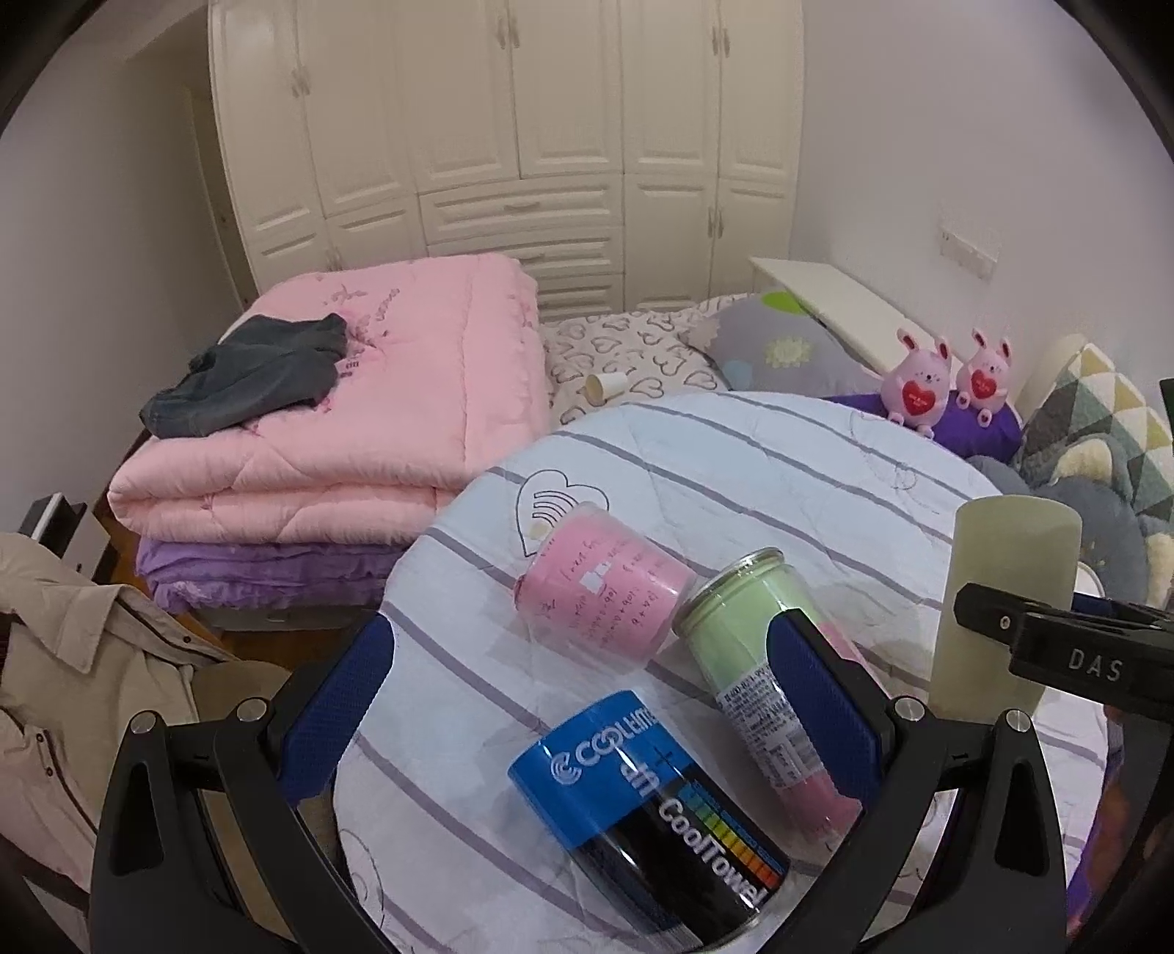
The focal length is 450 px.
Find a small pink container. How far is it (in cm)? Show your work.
Position in the image: (601, 588)
Endpoints: (538, 552), (665, 636)
Apparent size = sqrt((665 - 538)^2 + (636 - 552)^2) = 152 px
Real size ≈ 6.9 cm
Depth = focal length * real size / apparent size = 450 * 6.9 / 152 = 20.4 cm
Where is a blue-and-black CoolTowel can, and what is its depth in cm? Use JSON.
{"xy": [617, 789], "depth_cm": 12.8}
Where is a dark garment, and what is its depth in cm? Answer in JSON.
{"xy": [271, 365], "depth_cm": 66.5}
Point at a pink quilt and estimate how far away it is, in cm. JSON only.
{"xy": [438, 392], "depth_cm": 72.1}
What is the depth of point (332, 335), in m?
0.78
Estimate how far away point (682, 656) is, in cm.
22.3
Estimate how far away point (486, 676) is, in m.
0.22
